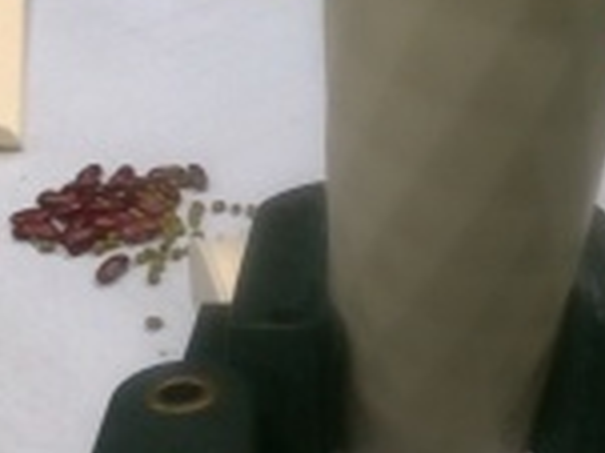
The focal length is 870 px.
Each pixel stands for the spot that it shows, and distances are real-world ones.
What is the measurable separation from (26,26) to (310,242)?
0.418 metres

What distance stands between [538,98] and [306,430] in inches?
1.44

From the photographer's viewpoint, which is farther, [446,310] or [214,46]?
[214,46]

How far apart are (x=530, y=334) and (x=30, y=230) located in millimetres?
284

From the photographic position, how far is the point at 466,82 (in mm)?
62

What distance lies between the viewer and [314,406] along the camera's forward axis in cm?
7.9

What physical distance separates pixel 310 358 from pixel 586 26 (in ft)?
0.120

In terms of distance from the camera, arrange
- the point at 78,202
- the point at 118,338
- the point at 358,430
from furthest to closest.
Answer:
the point at 78,202 > the point at 118,338 > the point at 358,430

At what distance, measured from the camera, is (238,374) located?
7.4 centimetres

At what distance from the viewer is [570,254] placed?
0.077 meters

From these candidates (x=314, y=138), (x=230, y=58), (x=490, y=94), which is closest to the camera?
(x=490, y=94)

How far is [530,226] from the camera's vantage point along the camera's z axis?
0.070 metres

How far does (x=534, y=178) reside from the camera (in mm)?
67

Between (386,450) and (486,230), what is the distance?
30 mm

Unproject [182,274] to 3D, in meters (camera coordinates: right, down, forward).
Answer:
(-0.043, 0.018, 0.321)

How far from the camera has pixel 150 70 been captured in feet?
1.443

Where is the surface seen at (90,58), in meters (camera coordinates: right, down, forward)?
(-0.106, -0.085, 0.446)

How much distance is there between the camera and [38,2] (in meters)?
0.494

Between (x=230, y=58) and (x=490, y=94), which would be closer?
(x=490, y=94)

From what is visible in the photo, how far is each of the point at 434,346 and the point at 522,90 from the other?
0.026 meters

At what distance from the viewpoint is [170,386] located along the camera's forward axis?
73 millimetres

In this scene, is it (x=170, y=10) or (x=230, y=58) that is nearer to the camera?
(x=230, y=58)

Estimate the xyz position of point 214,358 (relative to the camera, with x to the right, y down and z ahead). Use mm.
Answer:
(-8, 12, 80)
